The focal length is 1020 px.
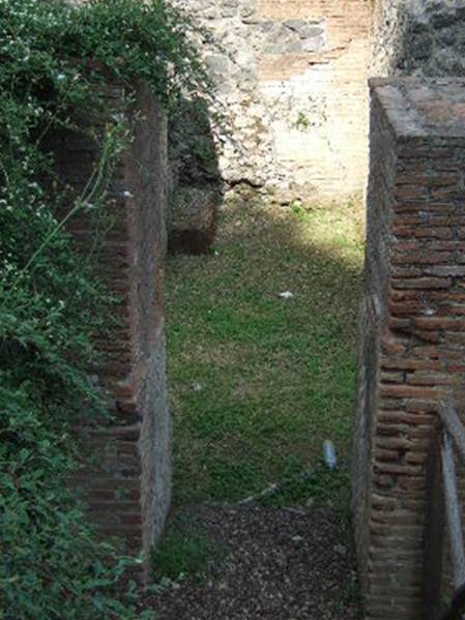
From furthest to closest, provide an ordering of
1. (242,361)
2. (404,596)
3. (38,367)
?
(242,361) → (404,596) → (38,367)

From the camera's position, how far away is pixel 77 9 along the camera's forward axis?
12.0ft

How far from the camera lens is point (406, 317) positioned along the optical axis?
3.70 metres

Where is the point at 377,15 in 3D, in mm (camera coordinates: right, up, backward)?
(1393, 2826, -9619)

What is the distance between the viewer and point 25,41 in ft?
11.3

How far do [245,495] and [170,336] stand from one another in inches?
78.5

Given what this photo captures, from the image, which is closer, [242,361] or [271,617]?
[271,617]

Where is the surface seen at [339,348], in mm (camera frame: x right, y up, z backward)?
(743, -264, -7182)

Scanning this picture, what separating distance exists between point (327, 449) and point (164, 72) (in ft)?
8.99

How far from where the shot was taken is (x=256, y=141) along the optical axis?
1013 centimetres

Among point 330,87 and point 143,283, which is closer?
point 143,283

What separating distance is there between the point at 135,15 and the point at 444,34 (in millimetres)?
5087

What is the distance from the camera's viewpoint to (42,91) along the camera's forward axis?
3581 mm

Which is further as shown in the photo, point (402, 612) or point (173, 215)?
point (173, 215)

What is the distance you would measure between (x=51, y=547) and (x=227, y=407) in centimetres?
375

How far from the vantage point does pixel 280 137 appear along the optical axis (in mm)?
10135

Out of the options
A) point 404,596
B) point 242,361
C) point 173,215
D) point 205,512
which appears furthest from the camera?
point 173,215

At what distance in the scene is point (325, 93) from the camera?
1007cm

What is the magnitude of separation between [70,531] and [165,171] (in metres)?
5.76

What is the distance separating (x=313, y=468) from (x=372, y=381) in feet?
5.17

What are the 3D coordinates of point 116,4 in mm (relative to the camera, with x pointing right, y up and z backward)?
(-429, 1128, -3691)

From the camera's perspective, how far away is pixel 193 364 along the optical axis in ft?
22.7

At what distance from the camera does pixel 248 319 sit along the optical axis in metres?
7.61
